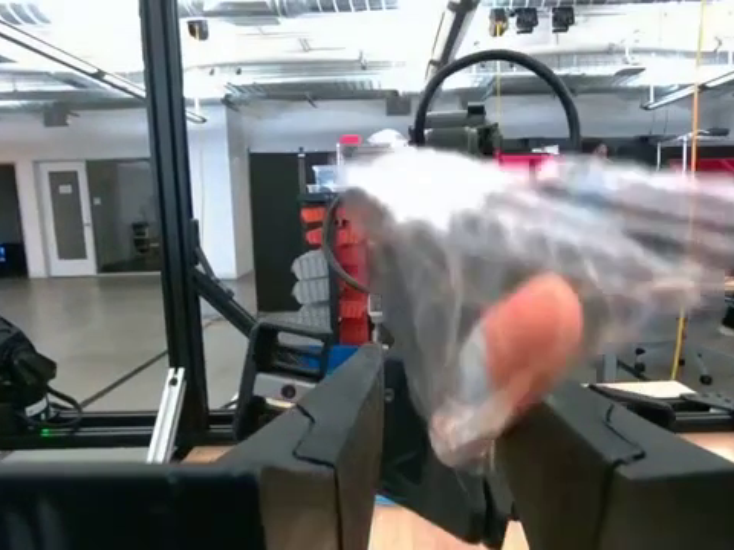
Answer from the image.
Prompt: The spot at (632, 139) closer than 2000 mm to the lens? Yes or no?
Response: No

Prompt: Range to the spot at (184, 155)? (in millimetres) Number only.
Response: 608

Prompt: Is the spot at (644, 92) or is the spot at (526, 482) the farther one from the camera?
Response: spot at (644, 92)

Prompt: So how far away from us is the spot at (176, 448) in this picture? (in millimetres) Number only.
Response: 644

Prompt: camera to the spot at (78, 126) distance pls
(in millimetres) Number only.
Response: 4933

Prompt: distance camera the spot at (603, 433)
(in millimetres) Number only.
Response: 64

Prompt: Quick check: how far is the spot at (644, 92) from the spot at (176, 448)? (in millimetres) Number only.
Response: 5347

